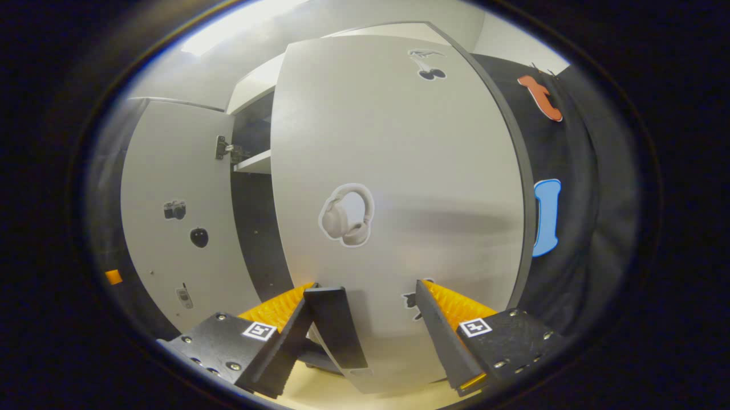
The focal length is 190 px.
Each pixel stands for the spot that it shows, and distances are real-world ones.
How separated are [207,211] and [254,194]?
0.143 metres

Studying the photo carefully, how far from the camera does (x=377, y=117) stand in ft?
0.455

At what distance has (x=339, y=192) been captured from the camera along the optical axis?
0.144 m

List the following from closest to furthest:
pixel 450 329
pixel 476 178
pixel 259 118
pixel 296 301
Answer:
pixel 450 329 → pixel 296 301 → pixel 476 178 → pixel 259 118

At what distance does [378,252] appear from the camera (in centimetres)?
14.3

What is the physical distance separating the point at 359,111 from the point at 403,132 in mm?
44

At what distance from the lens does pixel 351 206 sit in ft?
0.472

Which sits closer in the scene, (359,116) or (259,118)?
(359,116)

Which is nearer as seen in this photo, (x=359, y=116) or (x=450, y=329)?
(x=450, y=329)

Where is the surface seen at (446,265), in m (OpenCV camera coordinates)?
(0.068, 0.055, 0.139)

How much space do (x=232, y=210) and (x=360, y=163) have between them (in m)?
0.323

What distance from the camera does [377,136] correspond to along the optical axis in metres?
0.139

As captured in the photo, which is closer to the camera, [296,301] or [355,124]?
[296,301]

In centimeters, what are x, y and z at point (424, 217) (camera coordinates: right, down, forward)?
(4.6, 0.7, 13.9)

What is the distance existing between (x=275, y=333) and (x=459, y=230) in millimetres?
152

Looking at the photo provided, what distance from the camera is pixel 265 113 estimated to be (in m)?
0.337

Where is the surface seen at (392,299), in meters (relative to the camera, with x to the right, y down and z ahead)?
(0.024, 0.091, 0.143)

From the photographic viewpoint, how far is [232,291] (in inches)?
10.29

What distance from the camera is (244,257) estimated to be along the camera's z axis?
1.060ft

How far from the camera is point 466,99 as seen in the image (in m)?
0.132

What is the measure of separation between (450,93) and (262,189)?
446mm

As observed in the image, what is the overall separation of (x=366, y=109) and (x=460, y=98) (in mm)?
97

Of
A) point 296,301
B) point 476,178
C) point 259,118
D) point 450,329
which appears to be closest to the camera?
point 450,329
